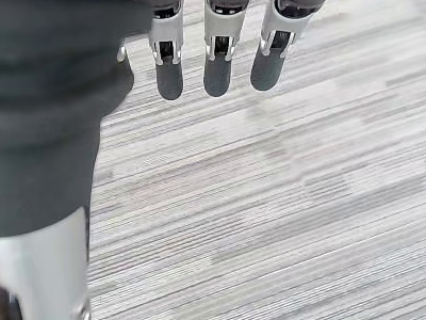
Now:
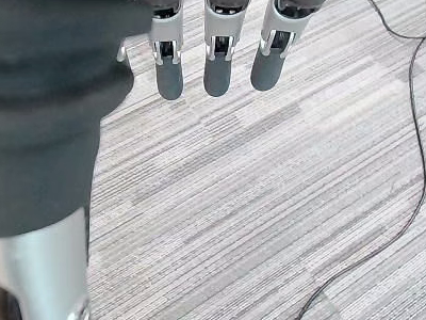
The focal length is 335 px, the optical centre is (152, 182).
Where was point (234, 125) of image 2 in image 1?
[341, 187]
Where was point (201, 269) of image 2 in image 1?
out of view
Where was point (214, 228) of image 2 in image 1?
[300, 310]
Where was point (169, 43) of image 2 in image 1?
on the gripper
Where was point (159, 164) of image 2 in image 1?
[246, 217]
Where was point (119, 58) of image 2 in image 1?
on the gripper
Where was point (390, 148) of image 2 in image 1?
out of view
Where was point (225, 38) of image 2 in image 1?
on the gripper
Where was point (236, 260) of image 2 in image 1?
out of view
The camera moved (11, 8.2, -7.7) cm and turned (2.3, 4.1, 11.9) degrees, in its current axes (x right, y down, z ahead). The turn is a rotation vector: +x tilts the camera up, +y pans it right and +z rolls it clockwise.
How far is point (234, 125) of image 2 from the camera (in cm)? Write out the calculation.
In image 1: (341, 187)
Lens distortion: small
With the camera's turn undone = (341, 187) rotated by (-2.3, -4.1, -11.9) degrees = (309, 165)
Disparity in x = 309 - 234 = 75 px
Pixels from centre = 309 - 152 = 157 px
Depth = (focal length × move right - pixels from centre × move ahead) / disparity = (335 × 11 - 157 × (-7.7)) / 75 = (3685 - (-1208.9)) / 75 = 4893.9 / 75 = 65.3 cm
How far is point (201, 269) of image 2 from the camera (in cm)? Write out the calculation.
In image 1: out of view, so can't triangulate
Estimated depth ≈ 55.7 cm
